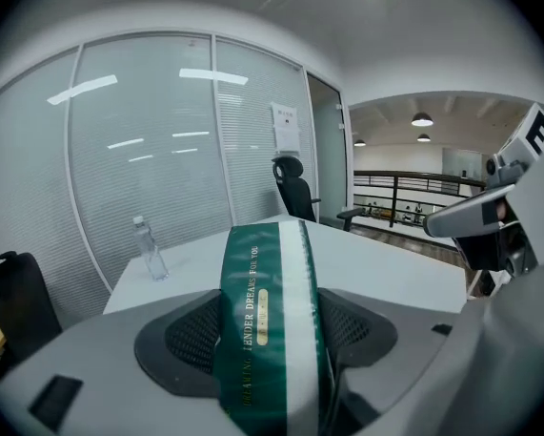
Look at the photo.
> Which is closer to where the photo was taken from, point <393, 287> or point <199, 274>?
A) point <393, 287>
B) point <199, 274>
A
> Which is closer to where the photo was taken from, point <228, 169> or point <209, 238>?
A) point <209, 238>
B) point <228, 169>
A
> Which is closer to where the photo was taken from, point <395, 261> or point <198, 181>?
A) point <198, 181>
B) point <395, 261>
B
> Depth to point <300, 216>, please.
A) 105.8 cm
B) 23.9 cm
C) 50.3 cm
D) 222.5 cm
A
